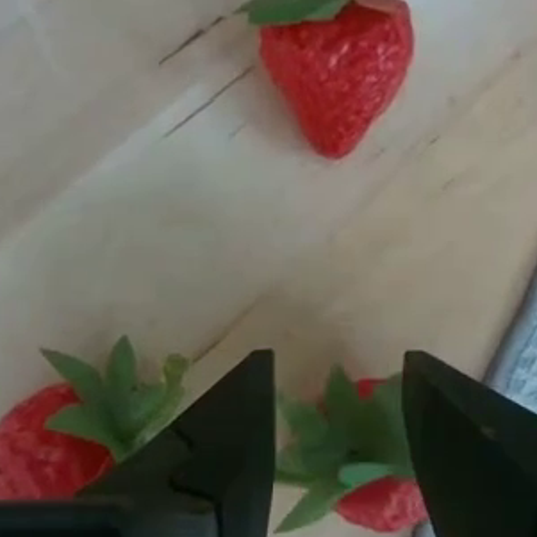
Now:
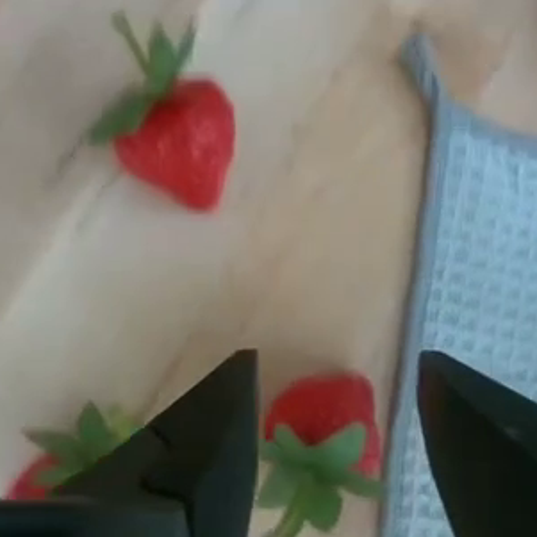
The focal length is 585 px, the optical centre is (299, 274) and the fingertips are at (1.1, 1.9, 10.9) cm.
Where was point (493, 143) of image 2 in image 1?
out of view
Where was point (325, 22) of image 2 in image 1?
out of view
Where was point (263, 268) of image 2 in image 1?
[366, 248]
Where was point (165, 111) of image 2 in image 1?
[355, 14]
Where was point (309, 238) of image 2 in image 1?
[427, 230]
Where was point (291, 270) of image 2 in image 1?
[394, 261]
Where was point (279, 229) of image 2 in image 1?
[399, 208]
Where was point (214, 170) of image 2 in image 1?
[371, 111]
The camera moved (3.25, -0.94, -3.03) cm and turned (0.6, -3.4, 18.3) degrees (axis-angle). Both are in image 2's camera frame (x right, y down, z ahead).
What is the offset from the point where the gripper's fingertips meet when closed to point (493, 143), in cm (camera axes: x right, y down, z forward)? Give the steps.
Match in image 1: out of view, so can't triangulate
Estimated depth ≈ 18.8 cm
Right of the camera = (x − centre x) × depth / focal length = (493 − 299) × 18.8 / 585 = 6.2 cm
Down from the camera = (y − centre y) × depth / focal length = (143 − 274) × 18.8 / 585 = -4.2 cm
Offset = (right, down, depth) − fingertips = (6.2, -4.2, 18.8) − (1.1, 1.9, 10.9) = (5.1, -6.1, 7.9) cm
Would the fingertips close on that exact spot? no
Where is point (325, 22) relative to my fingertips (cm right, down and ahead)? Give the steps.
Match in image 1: out of view, so can't triangulate
Estimated depth ≈ 17.7 cm
Right of the camera = (x − centre x) × depth / focal length = (325 − 299) × 17.7 / 585 = 0.8 cm
Down from the camera = (y − centre y) × depth / focal length = (22 − 274) × 17.7 / 585 = -7.6 cm
Offset = (right, down, depth) − fingertips = (0.8, -7.6, 17.7) − (1.1, 1.9, 10.9) = (-0.3, -9.5, 6.8) cm
Would the fingertips close on that exact spot? no
